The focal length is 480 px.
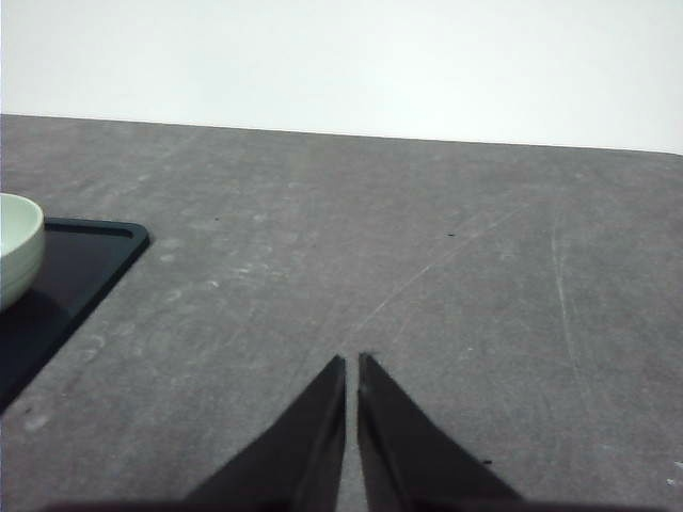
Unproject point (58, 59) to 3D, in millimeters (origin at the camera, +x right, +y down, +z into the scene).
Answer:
(-414, -277, 685)

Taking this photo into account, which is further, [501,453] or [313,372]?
[313,372]

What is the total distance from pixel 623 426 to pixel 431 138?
0.514m

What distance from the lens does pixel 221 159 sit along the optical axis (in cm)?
60.4

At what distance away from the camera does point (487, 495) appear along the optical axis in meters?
0.067

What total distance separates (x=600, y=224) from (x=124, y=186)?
499 millimetres

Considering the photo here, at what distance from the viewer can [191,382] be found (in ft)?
0.939

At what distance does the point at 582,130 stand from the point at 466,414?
0.561 m

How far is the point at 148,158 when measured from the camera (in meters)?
0.593

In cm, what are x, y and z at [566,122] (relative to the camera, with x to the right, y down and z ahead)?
(30.5, -18.8, 68.8)

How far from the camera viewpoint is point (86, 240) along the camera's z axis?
414mm

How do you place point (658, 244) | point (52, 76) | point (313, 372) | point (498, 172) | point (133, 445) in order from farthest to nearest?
point (52, 76) > point (498, 172) > point (658, 244) > point (313, 372) > point (133, 445)

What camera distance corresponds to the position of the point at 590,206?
52.8 centimetres

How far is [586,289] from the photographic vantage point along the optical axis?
0.389 m

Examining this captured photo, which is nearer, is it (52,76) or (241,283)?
(241,283)

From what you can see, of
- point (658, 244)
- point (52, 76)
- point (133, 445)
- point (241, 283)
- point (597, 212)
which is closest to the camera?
point (133, 445)

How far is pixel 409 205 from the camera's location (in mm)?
512

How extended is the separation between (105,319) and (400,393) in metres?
0.291

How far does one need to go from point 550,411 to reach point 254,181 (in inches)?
15.36

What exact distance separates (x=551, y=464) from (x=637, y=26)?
60.7 cm

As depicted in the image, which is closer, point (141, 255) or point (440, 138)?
point (141, 255)

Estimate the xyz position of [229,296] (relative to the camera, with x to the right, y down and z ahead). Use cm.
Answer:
(-9.0, 3.1, 36.0)

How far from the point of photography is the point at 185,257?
403mm
